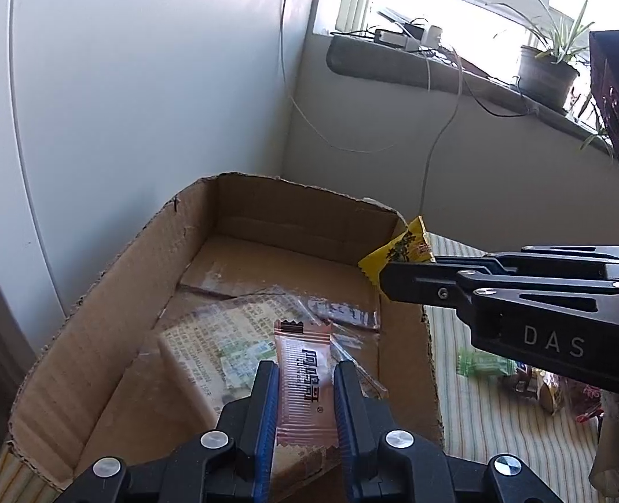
Query: Need depth of pixel 578,436 from the camera.
A. 41 cm
B. 19 cm
Result: B. 19 cm
Query: Which lies at the greater depth: pixel 313,103 or pixel 412,430?
A. pixel 412,430
B. pixel 313,103
Result: B. pixel 313,103
Query: What's the depth to pixel 579,375?
A. 1 cm
B. 3 cm
C. 7 cm
D. 2 cm
Result: C. 7 cm
Query: Tell me if pixel 36,144 is beyond 30 cm from the camera.
A. Yes
B. No
Result: B. No
Query: the depth at pixel 232,110?
A. 40 cm
B. 59 cm
Result: A. 40 cm
Query: Please compute the straight-line distance between pixel 232,110 and pixel 36,144.
A. 46 cm
B. 29 cm
Result: B. 29 cm
